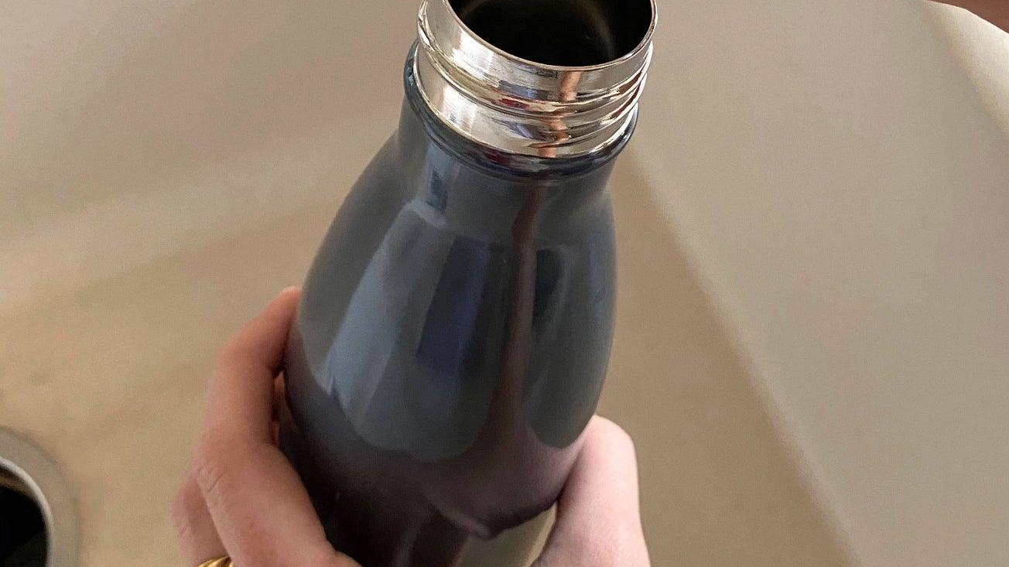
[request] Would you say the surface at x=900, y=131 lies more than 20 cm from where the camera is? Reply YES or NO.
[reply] YES.
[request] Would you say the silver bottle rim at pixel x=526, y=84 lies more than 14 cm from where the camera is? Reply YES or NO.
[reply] YES.
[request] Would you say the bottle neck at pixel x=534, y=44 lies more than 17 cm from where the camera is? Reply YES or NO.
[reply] YES.
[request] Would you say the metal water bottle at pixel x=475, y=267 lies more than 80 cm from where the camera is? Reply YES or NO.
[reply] NO.
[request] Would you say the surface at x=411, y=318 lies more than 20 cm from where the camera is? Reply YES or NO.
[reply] YES.
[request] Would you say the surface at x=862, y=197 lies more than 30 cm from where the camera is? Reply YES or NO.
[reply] YES.
